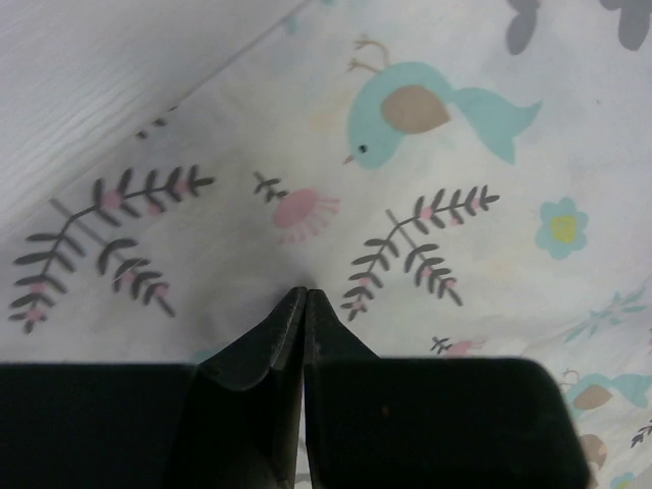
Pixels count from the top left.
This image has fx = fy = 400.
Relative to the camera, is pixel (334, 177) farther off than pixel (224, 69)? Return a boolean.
True
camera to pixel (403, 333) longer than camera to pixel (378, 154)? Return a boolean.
True
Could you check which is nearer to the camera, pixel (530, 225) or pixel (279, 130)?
Pixel (279, 130)
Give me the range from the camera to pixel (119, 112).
11.0 centimetres
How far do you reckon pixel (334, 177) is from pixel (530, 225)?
8.9 centimetres
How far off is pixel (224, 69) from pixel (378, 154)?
5.5 centimetres
